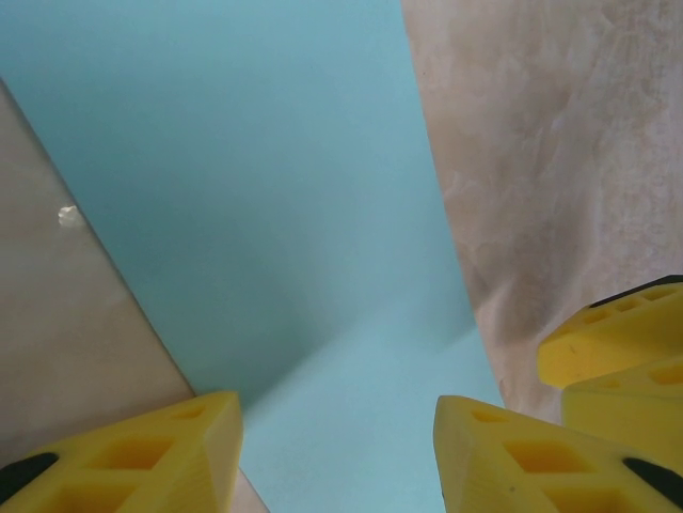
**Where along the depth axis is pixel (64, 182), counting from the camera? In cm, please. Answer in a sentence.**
Its depth is about 7.1 cm.

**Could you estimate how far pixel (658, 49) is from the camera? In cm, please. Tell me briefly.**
29.1 cm from the camera.

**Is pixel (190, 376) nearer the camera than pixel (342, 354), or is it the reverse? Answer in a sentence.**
Pixel (190, 376) is nearer.

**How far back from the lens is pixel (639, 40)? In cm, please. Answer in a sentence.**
I'd say 26.3 cm.

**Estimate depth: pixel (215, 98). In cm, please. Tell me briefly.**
Close to 8.7 cm.

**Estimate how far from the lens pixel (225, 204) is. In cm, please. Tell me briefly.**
9.1 cm.

